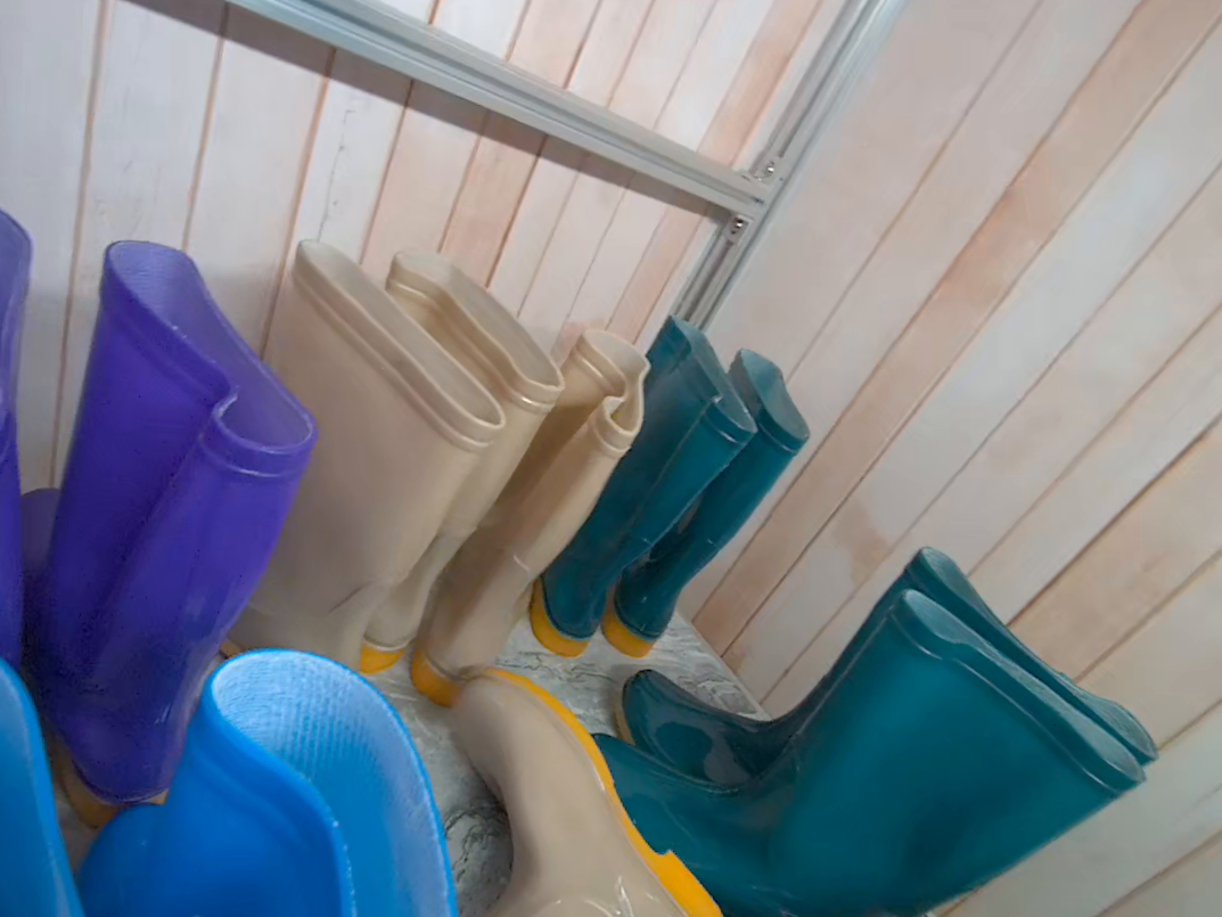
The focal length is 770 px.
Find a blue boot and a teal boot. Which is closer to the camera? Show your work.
Blue boot: at (698, 426), depth: about 57.0 cm
Teal boot: at (645, 597), depth: about 71.8 cm
Comparison: 57.0 < 71.8
Closer to the camera: blue boot
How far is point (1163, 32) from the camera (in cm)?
59.2
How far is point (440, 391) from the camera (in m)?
0.386
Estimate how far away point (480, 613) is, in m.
0.545
